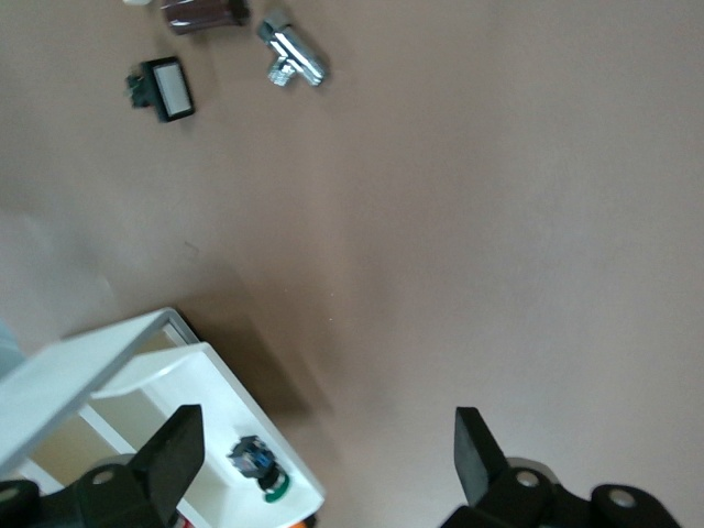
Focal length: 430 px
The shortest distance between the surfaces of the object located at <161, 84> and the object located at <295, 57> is 0.096 m.
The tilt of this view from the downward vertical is 39°.
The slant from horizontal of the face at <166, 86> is 75°.
